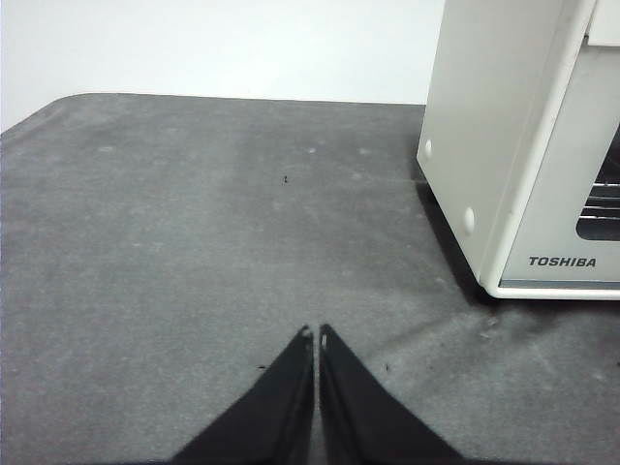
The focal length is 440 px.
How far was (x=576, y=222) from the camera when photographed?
0.811ft

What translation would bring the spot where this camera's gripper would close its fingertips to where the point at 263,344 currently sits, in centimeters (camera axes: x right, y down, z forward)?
(-3.4, 3.7, 14.1)

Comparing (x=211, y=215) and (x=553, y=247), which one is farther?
(x=211, y=215)

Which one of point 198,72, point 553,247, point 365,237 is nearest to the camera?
point 553,247

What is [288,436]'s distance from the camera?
0.076m

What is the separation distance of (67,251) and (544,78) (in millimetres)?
333

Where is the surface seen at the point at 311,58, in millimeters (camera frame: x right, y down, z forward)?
(-9, -256, 646)

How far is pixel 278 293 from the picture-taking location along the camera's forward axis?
30.4cm

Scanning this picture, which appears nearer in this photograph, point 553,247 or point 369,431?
point 369,431

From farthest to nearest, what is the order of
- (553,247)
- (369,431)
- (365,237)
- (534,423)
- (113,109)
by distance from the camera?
(113,109) > (365,237) > (553,247) > (534,423) > (369,431)

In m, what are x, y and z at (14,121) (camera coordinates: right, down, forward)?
(-0.472, -0.173, 0.685)

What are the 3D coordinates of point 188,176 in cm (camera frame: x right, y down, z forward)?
(-13.1, -5.7, 44.6)

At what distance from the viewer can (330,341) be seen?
0.106 meters

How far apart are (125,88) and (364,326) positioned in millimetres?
574

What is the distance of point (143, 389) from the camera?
0.773 ft

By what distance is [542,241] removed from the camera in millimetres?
254

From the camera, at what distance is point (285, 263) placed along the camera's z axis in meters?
0.333

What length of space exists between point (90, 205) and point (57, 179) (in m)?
0.070

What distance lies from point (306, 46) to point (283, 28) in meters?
0.041

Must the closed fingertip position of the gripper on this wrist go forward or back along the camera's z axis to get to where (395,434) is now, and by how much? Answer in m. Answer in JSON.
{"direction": "back", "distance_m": 0.052}

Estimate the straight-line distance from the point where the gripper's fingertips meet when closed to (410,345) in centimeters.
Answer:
16.1

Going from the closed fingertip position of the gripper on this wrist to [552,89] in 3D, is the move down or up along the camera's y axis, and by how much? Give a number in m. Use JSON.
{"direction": "up", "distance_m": 0.097}

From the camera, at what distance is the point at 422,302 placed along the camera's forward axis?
30.1 cm

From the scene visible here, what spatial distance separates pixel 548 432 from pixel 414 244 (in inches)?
6.62

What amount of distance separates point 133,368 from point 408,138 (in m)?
0.431

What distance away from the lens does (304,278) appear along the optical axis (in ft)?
1.044

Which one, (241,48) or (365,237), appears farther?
(241,48)
